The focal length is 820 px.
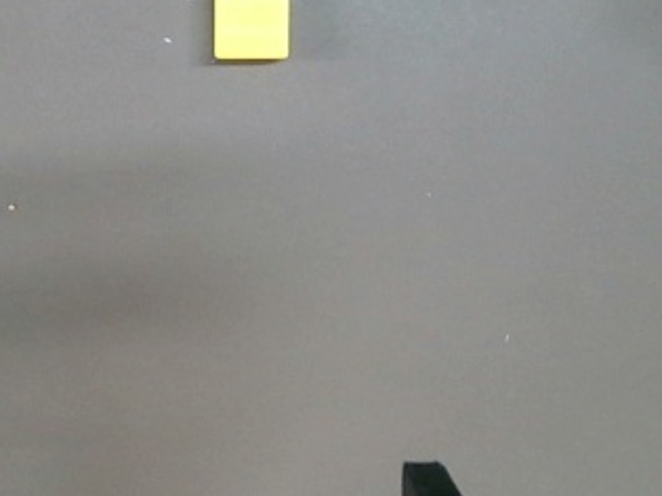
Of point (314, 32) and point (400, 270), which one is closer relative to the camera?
point (314, 32)

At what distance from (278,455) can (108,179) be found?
0.256m

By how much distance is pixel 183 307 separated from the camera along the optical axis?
0.621 meters

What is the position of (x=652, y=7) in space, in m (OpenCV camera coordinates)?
(0.228, -0.173, 0.604)

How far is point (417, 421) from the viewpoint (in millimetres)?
664

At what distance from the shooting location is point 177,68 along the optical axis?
0.577 meters

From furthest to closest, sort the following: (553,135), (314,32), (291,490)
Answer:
(291,490)
(553,135)
(314,32)

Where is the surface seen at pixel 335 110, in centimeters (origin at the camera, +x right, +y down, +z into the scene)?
(0.2, -10.1, 59.7)

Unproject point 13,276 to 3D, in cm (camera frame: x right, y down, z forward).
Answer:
(-24.3, 2.2, 60.1)

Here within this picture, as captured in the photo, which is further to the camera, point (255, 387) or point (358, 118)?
point (255, 387)

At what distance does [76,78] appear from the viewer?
0.570 meters

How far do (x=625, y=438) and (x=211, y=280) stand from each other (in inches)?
13.72

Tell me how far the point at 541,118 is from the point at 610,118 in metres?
0.051

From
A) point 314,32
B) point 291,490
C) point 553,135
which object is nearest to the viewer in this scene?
point 314,32

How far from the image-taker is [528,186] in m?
0.627

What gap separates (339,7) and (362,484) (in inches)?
14.67

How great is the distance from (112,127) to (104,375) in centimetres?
19.5

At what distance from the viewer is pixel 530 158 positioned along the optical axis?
0.622 m

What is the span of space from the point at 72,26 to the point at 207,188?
15.4cm

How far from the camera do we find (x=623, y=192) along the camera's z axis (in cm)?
63.6

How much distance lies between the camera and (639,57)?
0.612 m

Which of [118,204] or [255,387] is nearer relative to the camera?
[118,204]

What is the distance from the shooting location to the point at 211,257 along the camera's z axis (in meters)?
0.614
